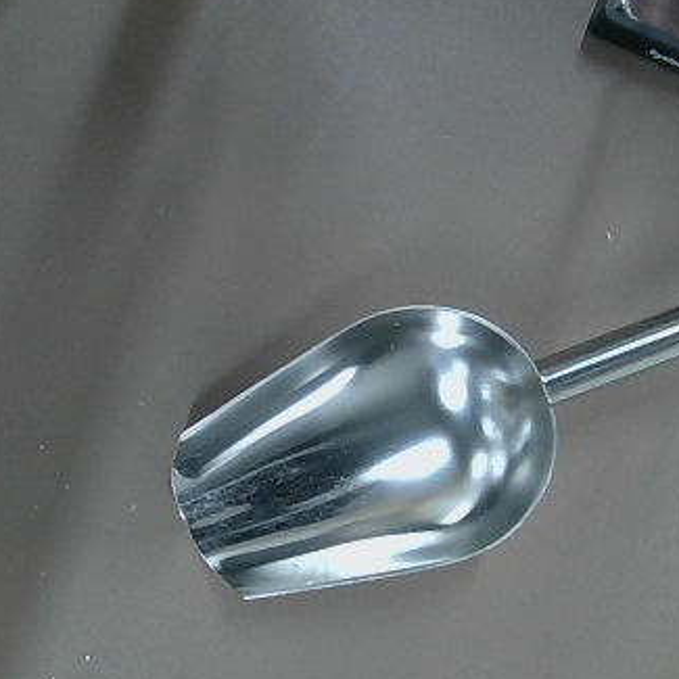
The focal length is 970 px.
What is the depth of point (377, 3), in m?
0.39
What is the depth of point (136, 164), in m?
0.39
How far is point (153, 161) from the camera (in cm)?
38.8
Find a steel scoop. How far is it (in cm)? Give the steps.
Location: (370, 456)
Opposite edges: (441, 308), (538, 500)
Size in pixels = √((538 − 441)² + (500 − 308)²) = 215 px
Physical size ≈ 8.2 cm
Depth = focal length × physical size ÷ size in pixels = 970 × 8.2 ÷ 215 = 37.0 cm
